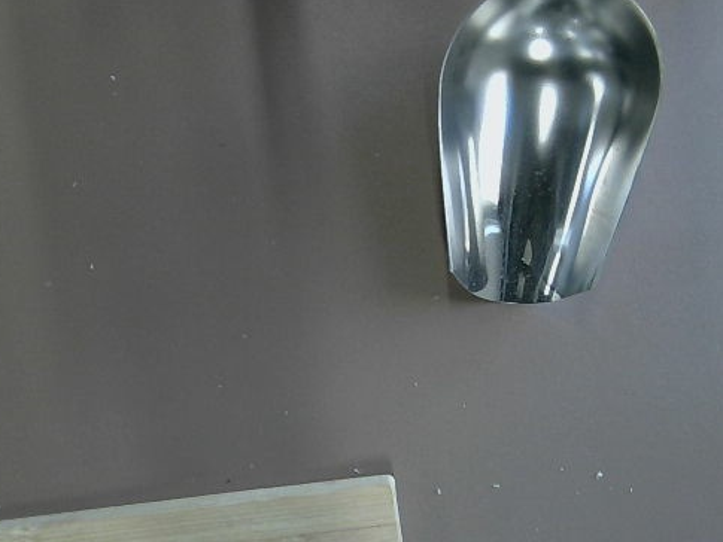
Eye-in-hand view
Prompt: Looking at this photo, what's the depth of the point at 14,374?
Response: Approximately 13.8 inches.

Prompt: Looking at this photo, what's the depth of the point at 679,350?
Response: Approximately 13.3 inches.

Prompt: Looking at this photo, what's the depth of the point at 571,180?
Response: Approximately 12.4 inches.

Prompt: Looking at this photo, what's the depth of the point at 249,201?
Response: Approximately 13.7 inches.

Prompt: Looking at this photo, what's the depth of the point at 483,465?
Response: Approximately 13.4 inches.

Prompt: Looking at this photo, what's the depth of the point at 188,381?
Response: Approximately 13.7 inches.

